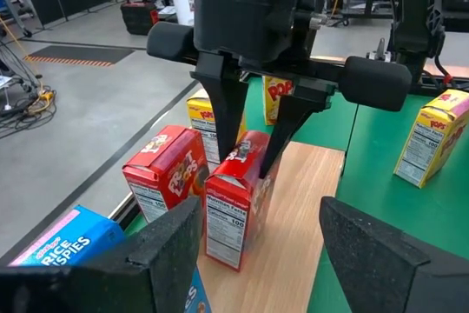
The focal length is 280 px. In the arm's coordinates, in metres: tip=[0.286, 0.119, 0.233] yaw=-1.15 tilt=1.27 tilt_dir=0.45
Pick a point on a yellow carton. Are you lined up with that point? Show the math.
Yellow carton: at (445, 116)
Spot straight below the gripper: below the image
Error right in the image ≈ 0.236 m
Error up in the image ≈ 0.229 m
Image right, in the arm's axes = (cos(yaw), sin(yaw)) = (cos(-1.15), sin(-1.15)) = (0.408, -0.913)
Image up, in the arm's axes = (-sin(yaw), cos(yaw)) = (0.913, 0.408)
Move = error right × image right + error up × image up = 0.236 × (0.408, -0.913) + 0.229 × (0.913, 0.408) = (0.305, -0.122) m
New position = tip + move = (0.286, 0.119) + (0.305, -0.122) = (0.591, -0.003) m
Distance to move = √(0.305² + (-0.122)²) = 0.328 m
Lined up (within 0.02 m)? 0.328 ≥ 0.02, so no
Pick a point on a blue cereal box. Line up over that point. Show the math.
Blue cereal box: at (83, 234)
Spot straight below the gripper: below the image
Error right in the image ≈ -0.121 m
Error up in the image ≈ 0.044 m
Image right, in the arm's axes = (cos(yaw), sin(yaw)) = (cos(-1.15), sin(-1.15)) = (0.408, -0.913)
Image up, in the arm's axes = (-sin(yaw), cos(yaw)) = (0.913, 0.408)
Move = error right × image right + error up × image up = -0.121 × (0.408, -0.913) + 0.044 × (0.913, 0.408) = (-0.009, 0.128) m
New position = tip + move = (0.286, 0.119) + (-0.009, 0.128) = (0.277, 0.247) m
Distance to move = √((-0.009)² + 0.128²) = 0.128 m
Lined up before moving (within 0.02 m)? 0.128 ≥ 0.02, so no
